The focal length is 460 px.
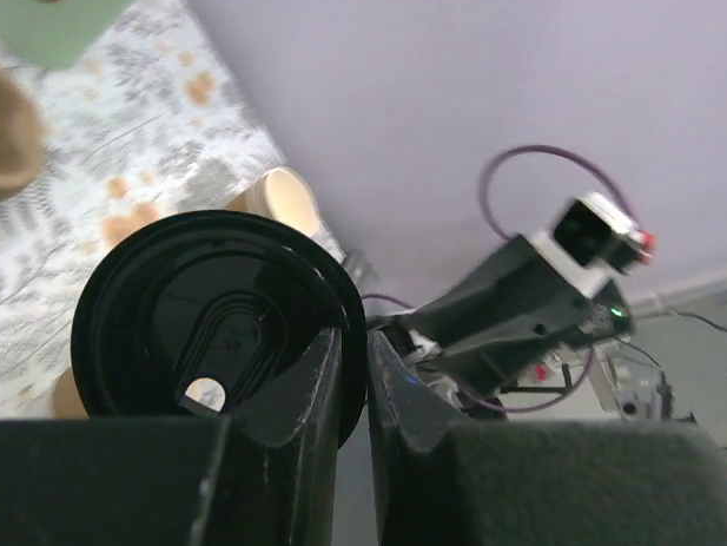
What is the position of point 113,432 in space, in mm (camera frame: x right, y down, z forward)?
(-18, 11, 32)

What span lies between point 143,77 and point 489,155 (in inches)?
20.18

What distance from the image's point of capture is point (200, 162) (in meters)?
0.605

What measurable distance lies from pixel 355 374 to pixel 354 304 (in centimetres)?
2.1

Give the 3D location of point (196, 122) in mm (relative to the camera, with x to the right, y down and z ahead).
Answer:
(-227, -204, 624)

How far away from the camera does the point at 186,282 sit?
0.478ft

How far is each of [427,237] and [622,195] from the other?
1.049ft

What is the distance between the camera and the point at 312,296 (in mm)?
143

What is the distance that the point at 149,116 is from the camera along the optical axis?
0.554 meters

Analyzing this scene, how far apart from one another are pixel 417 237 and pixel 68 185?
56.7 centimetres

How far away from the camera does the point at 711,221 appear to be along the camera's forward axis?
0.717 m

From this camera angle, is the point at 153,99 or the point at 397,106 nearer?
the point at 153,99

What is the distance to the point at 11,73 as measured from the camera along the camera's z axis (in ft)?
1.389

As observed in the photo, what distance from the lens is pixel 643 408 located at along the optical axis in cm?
85.5

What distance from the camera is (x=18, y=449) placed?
0.031 m

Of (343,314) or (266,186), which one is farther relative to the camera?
(266,186)

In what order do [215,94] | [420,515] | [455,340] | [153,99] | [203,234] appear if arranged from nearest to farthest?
[420,515] < [203,234] < [455,340] < [153,99] < [215,94]

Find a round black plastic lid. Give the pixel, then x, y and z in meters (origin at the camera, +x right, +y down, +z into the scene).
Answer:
(213, 330), at (-0.048, 0.019, 0.148)
